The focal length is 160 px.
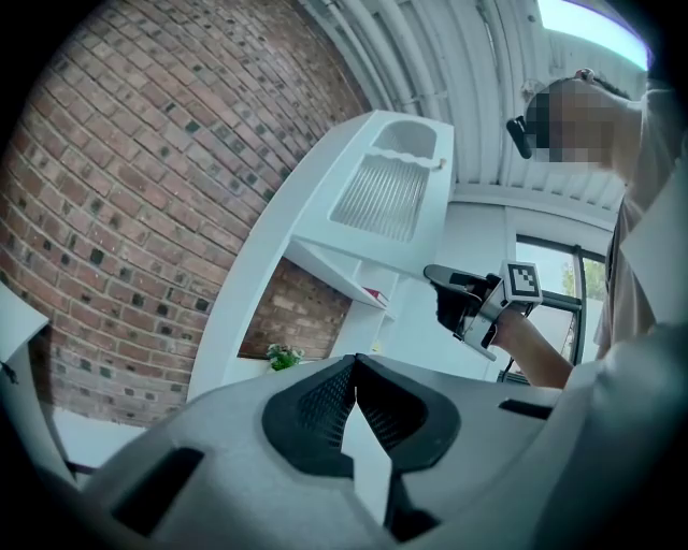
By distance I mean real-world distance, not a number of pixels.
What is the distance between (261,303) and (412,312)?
47.36 inches

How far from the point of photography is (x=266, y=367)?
1.885ft

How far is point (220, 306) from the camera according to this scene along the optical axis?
380 mm

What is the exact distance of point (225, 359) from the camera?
0.909 feet

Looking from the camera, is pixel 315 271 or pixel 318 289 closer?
pixel 315 271

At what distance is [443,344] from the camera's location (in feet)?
3.701

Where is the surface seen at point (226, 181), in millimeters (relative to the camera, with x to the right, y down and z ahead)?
(-407, -312, 420)

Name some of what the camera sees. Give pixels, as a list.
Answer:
- rough red brick wall (129,193)

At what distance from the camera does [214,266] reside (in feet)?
1.487

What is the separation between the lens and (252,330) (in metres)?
0.598

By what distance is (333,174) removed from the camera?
1.246ft

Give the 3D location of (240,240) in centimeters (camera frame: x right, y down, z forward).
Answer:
(-38.5, -12.3, 50.8)

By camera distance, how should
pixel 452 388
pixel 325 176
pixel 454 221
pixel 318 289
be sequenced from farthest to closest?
pixel 454 221 > pixel 318 289 > pixel 325 176 > pixel 452 388

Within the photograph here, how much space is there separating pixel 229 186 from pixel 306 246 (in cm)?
37.8

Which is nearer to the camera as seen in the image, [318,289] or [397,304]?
[318,289]

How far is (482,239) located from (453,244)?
0.295m

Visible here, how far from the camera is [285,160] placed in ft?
1.846

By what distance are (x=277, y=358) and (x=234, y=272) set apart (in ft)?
1.231
